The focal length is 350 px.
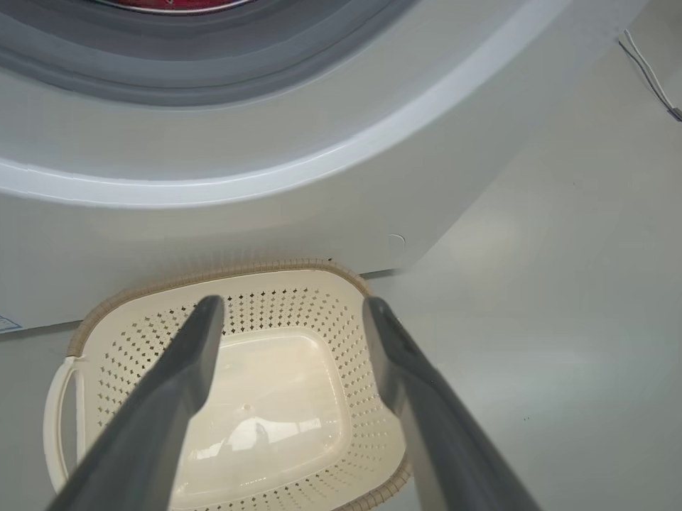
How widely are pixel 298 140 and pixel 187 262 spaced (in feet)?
0.529

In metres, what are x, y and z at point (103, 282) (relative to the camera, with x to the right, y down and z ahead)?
(-0.224, 0.026, 0.302)

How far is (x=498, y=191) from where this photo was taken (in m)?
0.690

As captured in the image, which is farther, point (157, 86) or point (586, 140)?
point (586, 140)

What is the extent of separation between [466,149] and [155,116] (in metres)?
0.238

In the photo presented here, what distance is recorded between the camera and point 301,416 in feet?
1.289

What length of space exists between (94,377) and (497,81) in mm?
387

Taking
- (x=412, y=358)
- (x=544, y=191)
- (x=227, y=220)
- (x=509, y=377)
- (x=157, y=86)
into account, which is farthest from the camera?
(x=544, y=191)

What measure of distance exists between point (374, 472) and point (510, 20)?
13.64 inches

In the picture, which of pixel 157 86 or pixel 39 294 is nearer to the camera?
pixel 157 86

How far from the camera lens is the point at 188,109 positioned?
19.9 centimetres

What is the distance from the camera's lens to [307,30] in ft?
0.623

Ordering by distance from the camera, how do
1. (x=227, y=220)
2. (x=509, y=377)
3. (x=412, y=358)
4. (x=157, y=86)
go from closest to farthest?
1. (x=412, y=358)
2. (x=157, y=86)
3. (x=227, y=220)
4. (x=509, y=377)

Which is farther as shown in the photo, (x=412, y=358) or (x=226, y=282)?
(x=226, y=282)

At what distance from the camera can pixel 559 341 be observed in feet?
1.807

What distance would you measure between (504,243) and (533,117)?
0.374 meters

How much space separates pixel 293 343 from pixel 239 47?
0.332m

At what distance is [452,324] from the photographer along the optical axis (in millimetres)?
513

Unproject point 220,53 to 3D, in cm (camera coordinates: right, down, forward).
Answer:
(-6.9, -11.6, 18.9)

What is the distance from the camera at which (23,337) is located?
1.164ft

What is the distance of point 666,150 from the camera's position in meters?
0.946

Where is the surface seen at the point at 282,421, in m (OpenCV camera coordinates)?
(-0.066, 0.188, 0.385)

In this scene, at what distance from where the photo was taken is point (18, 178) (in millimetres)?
187
